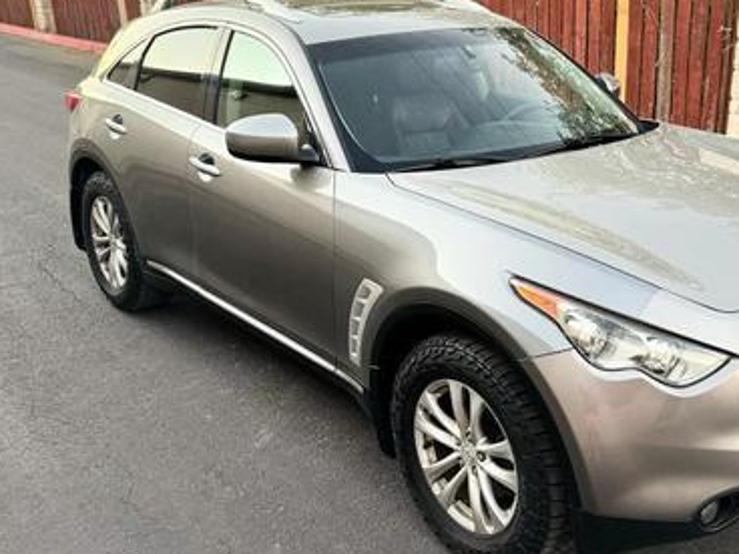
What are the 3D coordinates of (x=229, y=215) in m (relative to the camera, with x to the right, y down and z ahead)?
(-0.58, -0.26, 3.86)

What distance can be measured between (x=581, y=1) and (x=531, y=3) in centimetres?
77

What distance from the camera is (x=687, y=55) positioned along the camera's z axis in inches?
293

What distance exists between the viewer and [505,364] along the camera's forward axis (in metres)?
2.57

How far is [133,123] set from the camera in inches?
183

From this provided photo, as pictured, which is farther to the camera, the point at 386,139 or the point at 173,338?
the point at 173,338

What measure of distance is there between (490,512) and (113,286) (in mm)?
3086

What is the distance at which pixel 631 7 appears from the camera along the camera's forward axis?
25.8 ft

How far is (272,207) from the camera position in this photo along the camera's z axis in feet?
11.7

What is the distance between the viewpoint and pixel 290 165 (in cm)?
346

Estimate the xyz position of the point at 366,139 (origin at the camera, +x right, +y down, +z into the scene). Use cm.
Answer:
(-1, -51, 335)

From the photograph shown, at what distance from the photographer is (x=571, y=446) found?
2417 millimetres

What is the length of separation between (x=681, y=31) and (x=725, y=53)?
1.57 ft

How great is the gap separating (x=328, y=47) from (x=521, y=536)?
2.05 metres

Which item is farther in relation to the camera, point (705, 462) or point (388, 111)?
point (388, 111)

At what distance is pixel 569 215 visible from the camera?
2.76 m

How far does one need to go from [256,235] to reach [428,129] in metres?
0.83

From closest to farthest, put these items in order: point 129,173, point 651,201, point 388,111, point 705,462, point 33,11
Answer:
point 705,462
point 651,201
point 388,111
point 129,173
point 33,11

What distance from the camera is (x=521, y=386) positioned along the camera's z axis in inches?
99.9

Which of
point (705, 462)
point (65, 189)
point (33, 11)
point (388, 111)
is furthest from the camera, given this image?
point (33, 11)

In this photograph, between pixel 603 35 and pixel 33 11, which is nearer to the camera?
pixel 603 35

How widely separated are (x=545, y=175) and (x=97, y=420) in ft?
7.34

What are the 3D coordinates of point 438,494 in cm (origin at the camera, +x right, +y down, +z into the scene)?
(23, 72, 300)
